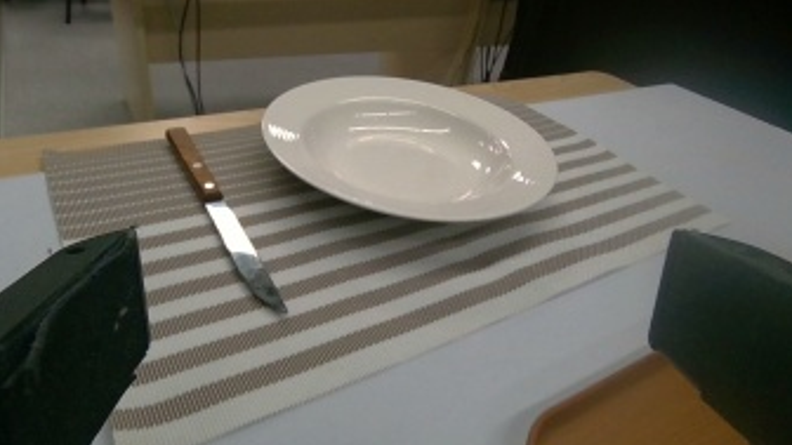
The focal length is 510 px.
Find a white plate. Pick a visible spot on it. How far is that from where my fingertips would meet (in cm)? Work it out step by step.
Where the fingertips would meet: pixel (390, 247), depth ≈ 11.2 cm
White plate: pixel (401, 144), depth ≈ 41.2 cm
Ahead = object depth - fingertip depth = 41.2 - 11.2 = 30.0 cm
Right of the fingertips ≈ 3.6 cm
Down from the fingertips ≈ -7.7 cm
Total distance = √(ahead² + right² + down²) = √(30.0² + 3.6² + (-7.7)²) = 31.2 cm
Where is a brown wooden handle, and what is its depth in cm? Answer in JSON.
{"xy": [189, 158], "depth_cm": 36.0}
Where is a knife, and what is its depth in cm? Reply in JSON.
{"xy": [239, 243], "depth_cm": 29.8}
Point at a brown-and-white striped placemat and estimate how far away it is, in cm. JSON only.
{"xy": [394, 283], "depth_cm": 29.2}
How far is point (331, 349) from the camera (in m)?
0.25
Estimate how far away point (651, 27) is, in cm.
91.8
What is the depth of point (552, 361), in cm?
26.0
